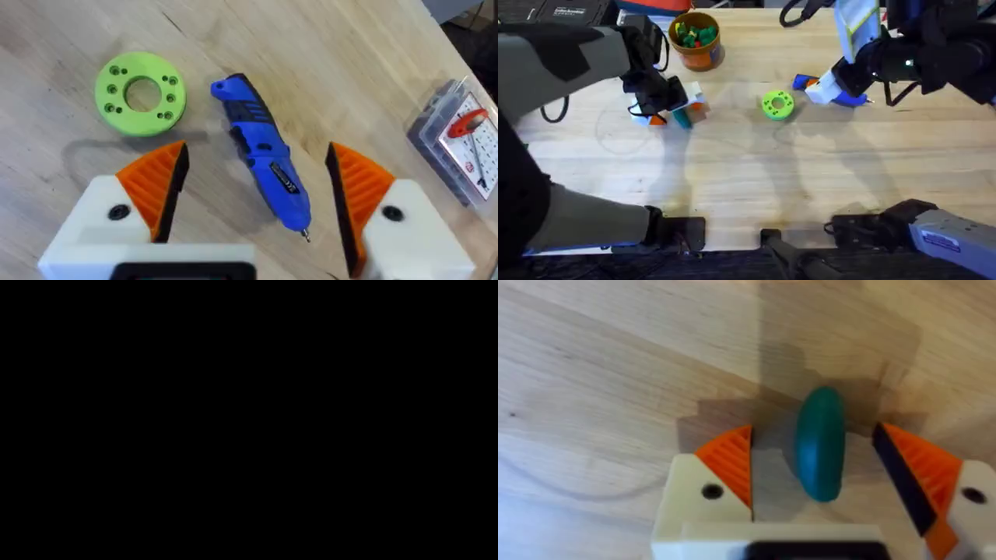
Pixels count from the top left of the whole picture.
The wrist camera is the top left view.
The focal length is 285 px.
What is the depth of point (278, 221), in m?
0.37
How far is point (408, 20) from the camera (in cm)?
44.4
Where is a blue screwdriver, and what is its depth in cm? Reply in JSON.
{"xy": [264, 167], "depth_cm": 31.3}
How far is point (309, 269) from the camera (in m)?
0.38
